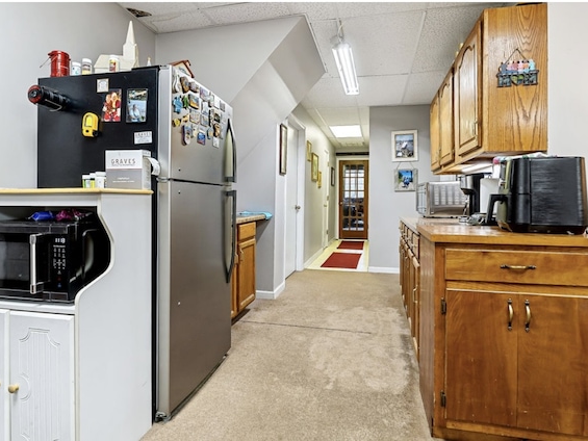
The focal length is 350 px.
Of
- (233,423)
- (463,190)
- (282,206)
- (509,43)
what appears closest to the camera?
(233,423)

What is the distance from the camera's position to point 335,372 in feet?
7.32

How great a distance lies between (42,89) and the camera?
62.3 inches

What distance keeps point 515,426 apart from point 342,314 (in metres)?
1.94

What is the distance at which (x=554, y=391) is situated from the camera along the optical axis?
1.48m

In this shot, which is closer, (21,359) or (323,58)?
(21,359)

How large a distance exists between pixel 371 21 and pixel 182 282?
2416 mm

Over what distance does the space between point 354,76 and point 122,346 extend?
328 cm

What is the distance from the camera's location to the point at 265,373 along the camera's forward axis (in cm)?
219

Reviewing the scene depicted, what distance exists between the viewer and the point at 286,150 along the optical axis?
4410mm

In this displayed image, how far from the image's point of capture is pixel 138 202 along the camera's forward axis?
1.51m

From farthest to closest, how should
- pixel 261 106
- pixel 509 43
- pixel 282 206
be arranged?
pixel 282 206, pixel 261 106, pixel 509 43

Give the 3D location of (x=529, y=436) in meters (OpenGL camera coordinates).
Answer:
(0.99, -0.91, -1.51)

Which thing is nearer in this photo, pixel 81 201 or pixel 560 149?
pixel 81 201

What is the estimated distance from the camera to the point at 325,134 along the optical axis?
24.7ft

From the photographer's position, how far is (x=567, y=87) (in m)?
2.15

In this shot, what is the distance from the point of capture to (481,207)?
2.64 metres

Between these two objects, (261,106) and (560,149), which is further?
(261,106)

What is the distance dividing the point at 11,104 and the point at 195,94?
0.93m

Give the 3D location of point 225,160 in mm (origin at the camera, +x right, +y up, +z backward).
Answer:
(-440, 381, -2202)

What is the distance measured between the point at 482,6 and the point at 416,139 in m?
2.73

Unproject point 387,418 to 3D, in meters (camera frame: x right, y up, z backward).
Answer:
(0.47, -1.00, -1.77)

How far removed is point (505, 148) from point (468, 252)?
0.99m
